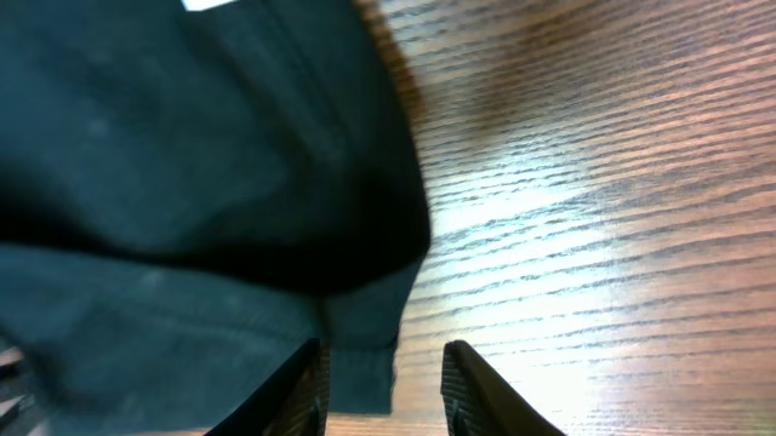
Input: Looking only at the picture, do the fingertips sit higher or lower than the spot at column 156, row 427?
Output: The fingertips are higher in the picture.
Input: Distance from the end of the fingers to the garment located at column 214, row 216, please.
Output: My estimate: 87 millimetres.
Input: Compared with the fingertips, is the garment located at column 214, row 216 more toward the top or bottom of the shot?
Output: The garment located at column 214, row 216 is closer to the top edge than the fingertips.
